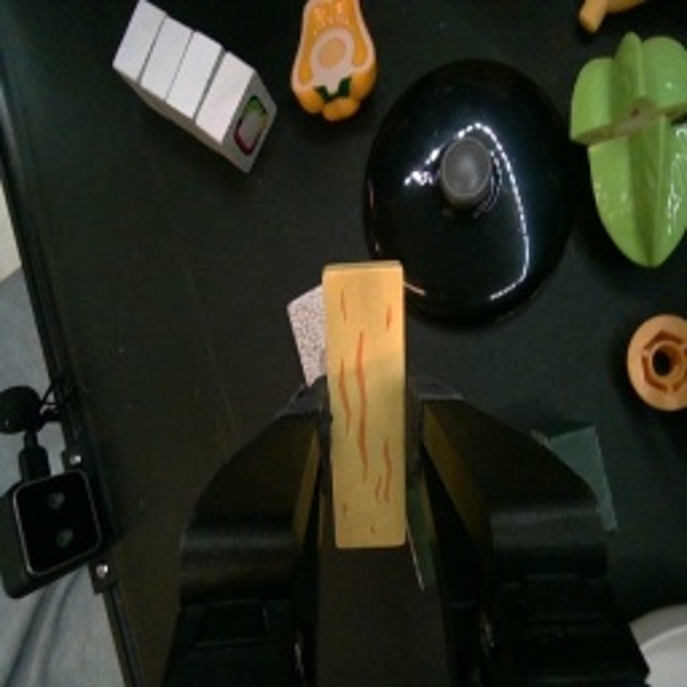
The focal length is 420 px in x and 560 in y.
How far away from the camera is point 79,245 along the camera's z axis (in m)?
0.32

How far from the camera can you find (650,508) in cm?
21.0

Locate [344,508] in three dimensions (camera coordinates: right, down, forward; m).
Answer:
(0.001, 0.039, 0.133)

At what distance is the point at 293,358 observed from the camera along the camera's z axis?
26.2cm

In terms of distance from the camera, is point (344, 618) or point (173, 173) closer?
point (344, 618)

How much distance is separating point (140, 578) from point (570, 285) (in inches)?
11.59

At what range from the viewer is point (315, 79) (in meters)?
0.25

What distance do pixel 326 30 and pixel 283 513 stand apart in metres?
0.24

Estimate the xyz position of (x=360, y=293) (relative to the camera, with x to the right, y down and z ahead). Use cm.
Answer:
(0.5, -1.1, 12.3)

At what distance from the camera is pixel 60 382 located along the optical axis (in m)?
0.30

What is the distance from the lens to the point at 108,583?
280mm

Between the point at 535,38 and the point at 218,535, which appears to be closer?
the point at 218,535

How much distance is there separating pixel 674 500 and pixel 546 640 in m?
0.20

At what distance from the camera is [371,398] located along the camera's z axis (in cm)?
12.8

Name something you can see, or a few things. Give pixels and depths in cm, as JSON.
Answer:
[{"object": "black domed lid", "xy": [465, 189], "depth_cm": 21.8}, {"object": "egg block", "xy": [366, 403], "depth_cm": 12.8}]

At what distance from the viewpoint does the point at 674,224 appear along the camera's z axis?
0.20 metres

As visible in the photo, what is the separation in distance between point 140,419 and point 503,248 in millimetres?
245

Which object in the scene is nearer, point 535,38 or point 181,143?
point 535,38
